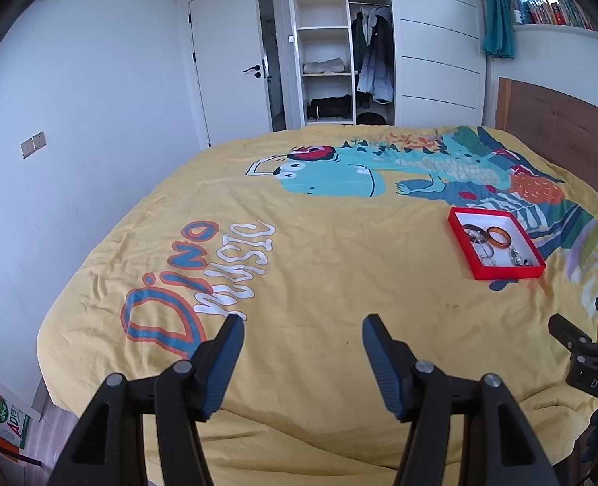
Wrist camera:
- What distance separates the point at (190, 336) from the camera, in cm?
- The point at (190, 336) sits about 34.2 centimetres away.
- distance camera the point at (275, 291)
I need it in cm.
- Estimated at 41.5 centimetres.
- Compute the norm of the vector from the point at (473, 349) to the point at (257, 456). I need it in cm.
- Around 33.0 centimetres, point to point.
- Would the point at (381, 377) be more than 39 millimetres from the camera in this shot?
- yep
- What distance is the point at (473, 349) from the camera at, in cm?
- Roughly 27.8 centimetres.
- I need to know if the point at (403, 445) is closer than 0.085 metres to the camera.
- nope
